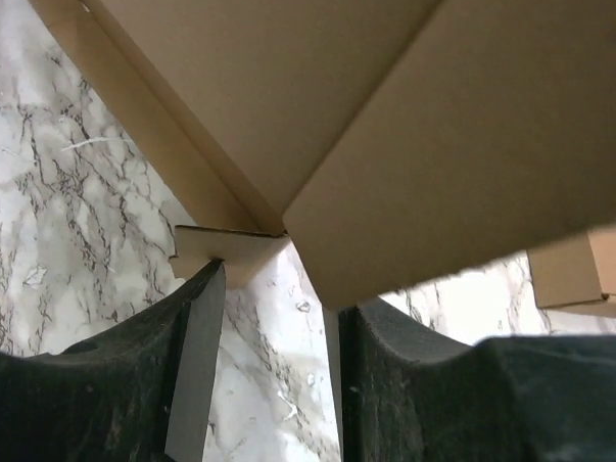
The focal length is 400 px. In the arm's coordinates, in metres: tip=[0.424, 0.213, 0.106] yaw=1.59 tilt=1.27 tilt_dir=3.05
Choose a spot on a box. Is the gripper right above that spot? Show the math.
Box: pixel (573, 270)
Going straight down, the gripper lands at: (221, 304)
Gap right in the picture ≈ 0.243 m
Gap up in the picture ≈ 0.029 m
Picture right, in the arm's axes = (cos(yaw), sin(yaw)) = (cos(1.59), sin(1.59)) = (-0.019, 1.000)
Picture up, in the arm's axes = (-sin(yaw), cos(yaw)) = (-1.000, -0.019)
Move = gap right × picture right + gap up × picture up = 0.243 × (-0.019, 1.000) + 0.029 × (-1.000, -0.019) = (-0.034, 0.242) m
New position = tip + move = (0.424, 0.213) + (-0.034, 0.242) = (0.390, 0.455) m
Length of the move = √((-0.034)² + 0.242²) = 0.244 m
Lined up (within 0.02 m)? 0.244 ≥ 0.02, so no
